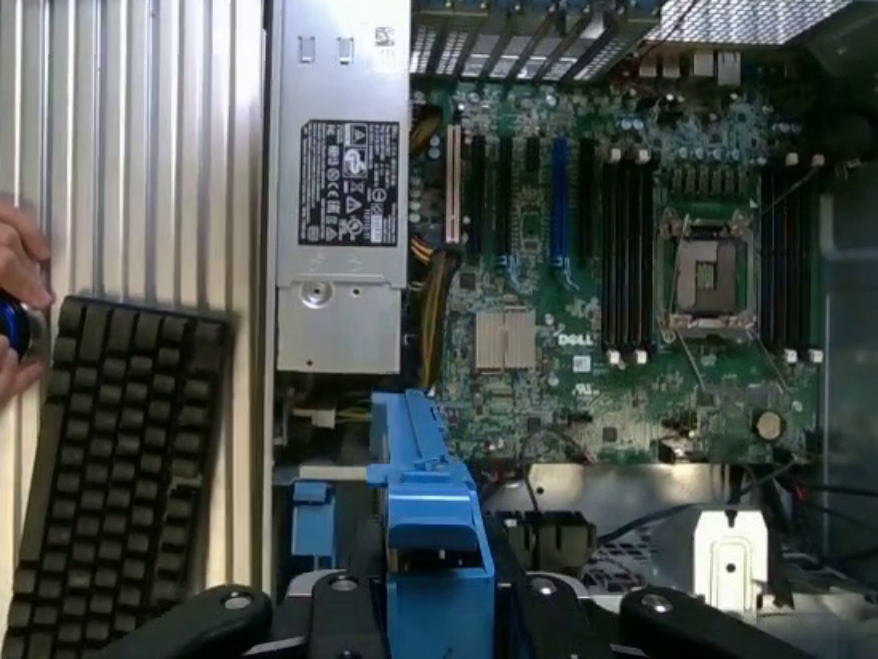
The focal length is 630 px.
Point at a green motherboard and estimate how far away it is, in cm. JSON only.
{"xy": [619, 269], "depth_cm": 47.5}
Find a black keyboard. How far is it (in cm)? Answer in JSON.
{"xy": [115, 479], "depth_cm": 45.2}
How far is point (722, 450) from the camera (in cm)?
48.0
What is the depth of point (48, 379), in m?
0.45
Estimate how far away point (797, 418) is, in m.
0.48
